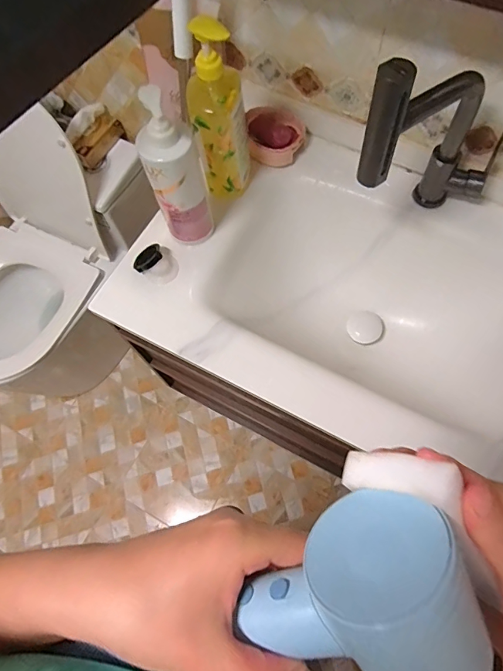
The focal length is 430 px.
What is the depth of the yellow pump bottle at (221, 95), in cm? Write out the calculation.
Edge pixels: (202, 15), (228, 197)
Physical size: about 26.8 cm
Apparent size = sqrt((228 - 202)^2 + (197 - 15)^2) = 184 px
Distance = focal length * physical size / apparent size = 430 * 26.8 / 184 = 62.6 cm
